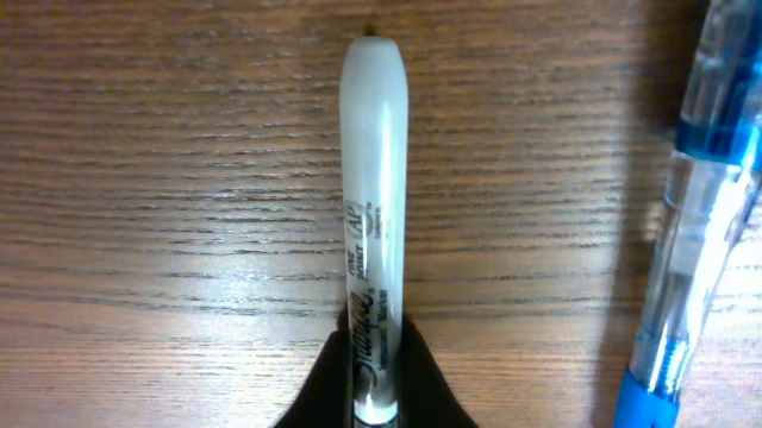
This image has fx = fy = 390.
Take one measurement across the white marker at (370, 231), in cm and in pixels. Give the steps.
Real size ≈ 1.1 cm
Edges: (345, 231), (404, 231)
Size in pixels = 404 - 345 = 59 px
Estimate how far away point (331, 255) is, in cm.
8.4
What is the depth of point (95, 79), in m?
0.068
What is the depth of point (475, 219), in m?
0.077
